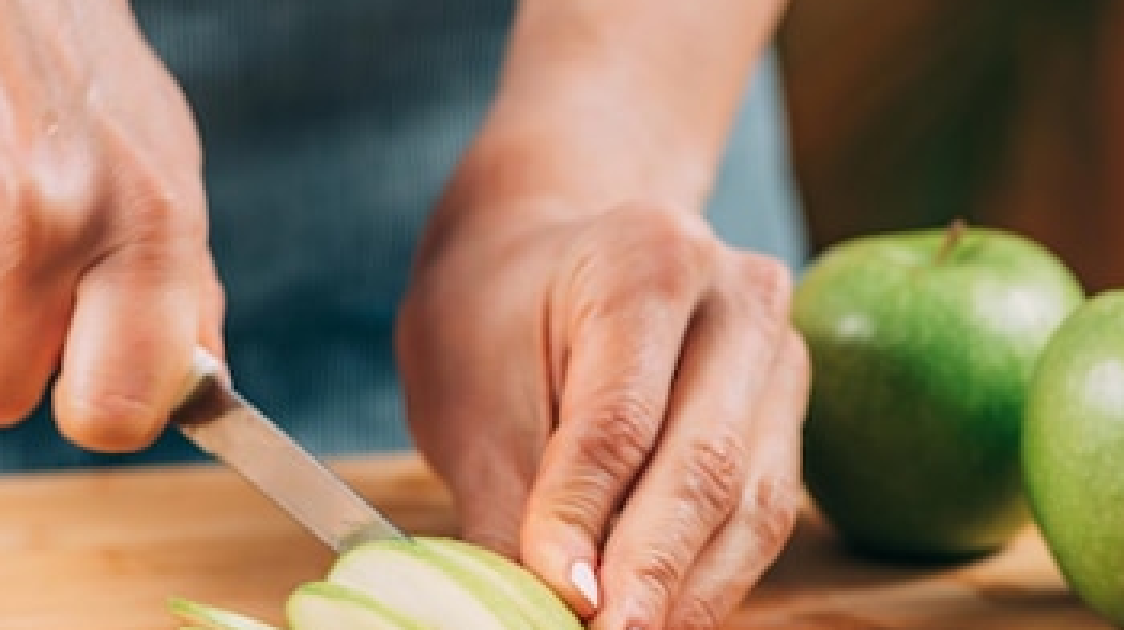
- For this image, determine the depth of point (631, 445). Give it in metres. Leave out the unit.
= 0.956
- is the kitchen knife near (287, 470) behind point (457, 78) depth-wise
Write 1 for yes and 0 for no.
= 0
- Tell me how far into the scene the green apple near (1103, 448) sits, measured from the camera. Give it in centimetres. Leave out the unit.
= 95.7
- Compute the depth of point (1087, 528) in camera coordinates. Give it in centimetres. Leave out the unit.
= 97.0
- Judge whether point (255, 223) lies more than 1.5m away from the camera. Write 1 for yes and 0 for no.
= 0
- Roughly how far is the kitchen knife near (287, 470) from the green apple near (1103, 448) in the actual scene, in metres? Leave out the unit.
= 0.180
